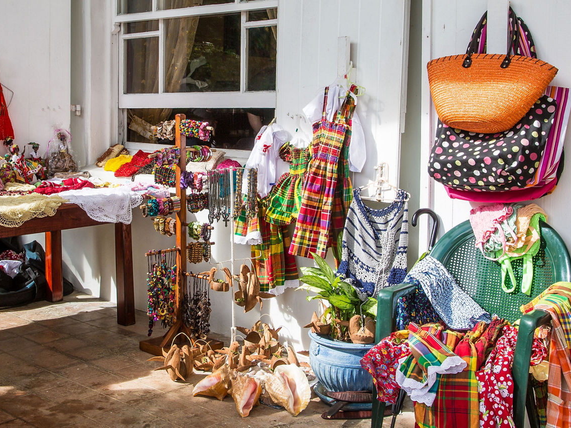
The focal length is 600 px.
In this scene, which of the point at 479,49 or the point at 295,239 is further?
the point at 295,239

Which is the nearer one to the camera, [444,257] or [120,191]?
[444,257]

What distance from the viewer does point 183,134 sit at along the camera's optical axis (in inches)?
151

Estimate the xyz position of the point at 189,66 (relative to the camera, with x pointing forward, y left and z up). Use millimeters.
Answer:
(4825, 767, 1183)

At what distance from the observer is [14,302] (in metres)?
4.89

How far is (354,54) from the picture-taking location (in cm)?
354

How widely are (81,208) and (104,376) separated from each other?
108 cm

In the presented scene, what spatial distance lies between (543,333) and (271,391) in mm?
1455

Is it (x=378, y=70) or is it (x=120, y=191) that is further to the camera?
(x=120, y=191)

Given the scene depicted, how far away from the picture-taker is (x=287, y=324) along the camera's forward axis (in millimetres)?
4060

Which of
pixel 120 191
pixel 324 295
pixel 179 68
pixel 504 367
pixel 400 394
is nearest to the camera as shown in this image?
pixel 504 367

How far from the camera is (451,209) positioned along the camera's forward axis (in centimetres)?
309

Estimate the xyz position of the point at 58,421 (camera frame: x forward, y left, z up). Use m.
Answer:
(2.95, 1.11, -1.02)

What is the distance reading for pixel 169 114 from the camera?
5005 millimetres

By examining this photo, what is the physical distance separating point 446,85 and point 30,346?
312 centimetres

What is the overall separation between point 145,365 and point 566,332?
2469mm

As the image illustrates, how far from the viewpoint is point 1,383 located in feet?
11.2

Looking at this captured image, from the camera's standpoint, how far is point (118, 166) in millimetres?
4984

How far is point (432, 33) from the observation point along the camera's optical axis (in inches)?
123

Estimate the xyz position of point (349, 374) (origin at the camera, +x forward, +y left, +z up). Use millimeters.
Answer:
(3081, -324, -818)

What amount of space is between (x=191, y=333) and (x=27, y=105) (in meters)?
2.44

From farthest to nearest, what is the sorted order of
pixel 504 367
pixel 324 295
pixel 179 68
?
pixel 179 68, pixel 324 295, pixel 504 367

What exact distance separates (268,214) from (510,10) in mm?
1777
